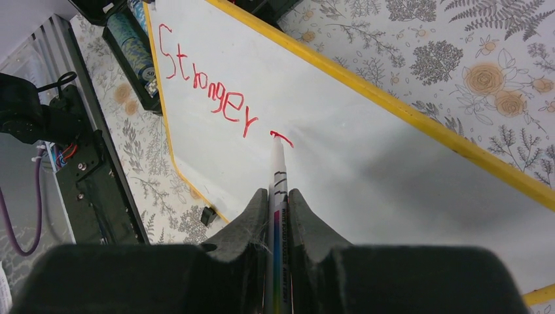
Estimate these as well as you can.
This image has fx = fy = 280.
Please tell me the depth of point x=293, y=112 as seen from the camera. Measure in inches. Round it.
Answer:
Approximately 8 in
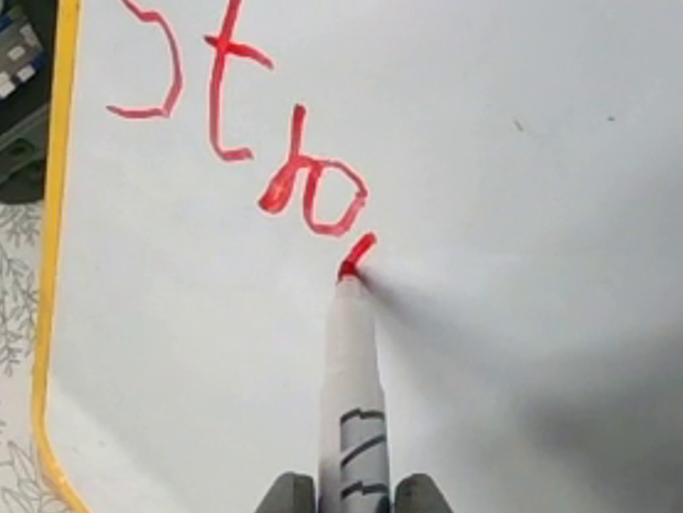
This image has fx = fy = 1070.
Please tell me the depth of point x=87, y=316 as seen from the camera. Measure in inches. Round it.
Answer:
Approximately 11 in
